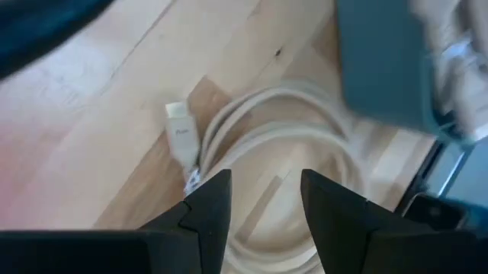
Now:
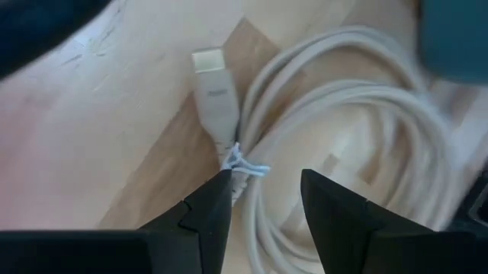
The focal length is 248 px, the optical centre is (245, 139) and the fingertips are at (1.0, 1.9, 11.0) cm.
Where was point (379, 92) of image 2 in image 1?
[312, 129]
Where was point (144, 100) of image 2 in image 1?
[128, 137]
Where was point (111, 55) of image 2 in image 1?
[107, 106]
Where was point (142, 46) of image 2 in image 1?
[128, 98]
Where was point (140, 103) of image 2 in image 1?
[126, 139]
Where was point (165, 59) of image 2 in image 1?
[144, 108]
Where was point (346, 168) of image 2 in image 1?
[289, 187]
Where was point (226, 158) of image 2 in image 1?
[190, 179]
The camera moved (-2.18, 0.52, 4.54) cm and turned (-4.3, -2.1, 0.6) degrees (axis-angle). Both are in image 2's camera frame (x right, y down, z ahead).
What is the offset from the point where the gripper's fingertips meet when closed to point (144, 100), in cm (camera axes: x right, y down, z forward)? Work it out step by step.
In image 1: (128, 137)
Lens distortion: small
Without the rotation = (128, 137) rotated by (4.3, 2.1, -0.6) degrees = (138, 120)
Parallax in y = 120 - 100 = 20 px
Pixels from centre = 120 - 139 = -19 px
Depth = (focal length * move down - pixels from centre * move ahead) / parallax = (248 * 0.52 - (-19) * 4.54) / 20 = (128.96 - (-86.26)) / 20 = 215.22 / 20 = 10.8 cm
Right of the camera = (x - centre x) * depth / focal length = (144 - 245) * 10.8 / 248 = -4.4 cm
Down from the camera = (y - centre y) * depth / focal length = (100 - 139) * 10.8 / 248 = -1.7 cm
From the fingertips = (right, down, depth) - fingertips = (-4.4, -1.7, 10.8) - (1.0, 1.9, 11.0) = (-5.4, -3.6, -0.2) cm
If I closed now, would that point be between the fingertips? no
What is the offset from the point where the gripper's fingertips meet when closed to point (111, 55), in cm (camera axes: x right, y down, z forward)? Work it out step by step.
In image 1: (107, 106)
Lens distortion: small
Without the rotation = (107, 106) rotated by (4.3, 2.1, -0.6) degrees = (117, 89)
Parallax in y = 89 - 55 = 34 px
Pixels from centre = 89 - 139 = -50 px
Depth = (focal length * move down - pixels from centre * move ahead) / parallax = (248 * 0.52 - (-50) * 4.54) / 34 = (128.96 - (-227)) / 34 = 355.96 / 34 = 10.5 cm
Right of the camera = (x - centre x) * depth / focal length = (111 - 245) * 10.5 / 248 = -5.7 cm
Down from the camera = (y - centre y) * depth / focal length = (55 - 139) * 10.5 / 248 = -3.6 cm
From the fingertips = (right, down, depth) - fingertips = (-5.7, -3.6, 10.5) - (1.0, 1.9, 11.0) = (-6.7, -5.5, -0.5) cm
If I closed now, would that point be between the fingertips? no
